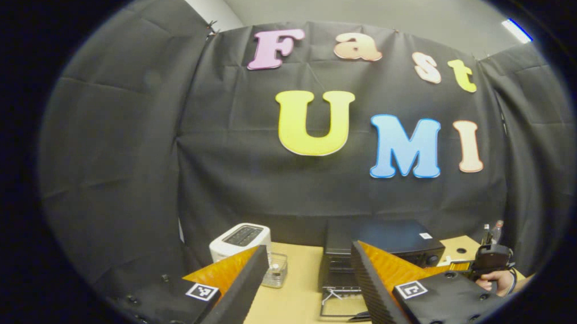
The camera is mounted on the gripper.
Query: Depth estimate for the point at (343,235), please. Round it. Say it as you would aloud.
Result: Twenty inches
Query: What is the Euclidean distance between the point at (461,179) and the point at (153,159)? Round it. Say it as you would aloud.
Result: Fifty-nine inches
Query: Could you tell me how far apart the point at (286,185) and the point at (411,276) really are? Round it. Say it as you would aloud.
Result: Twenty-nine inches
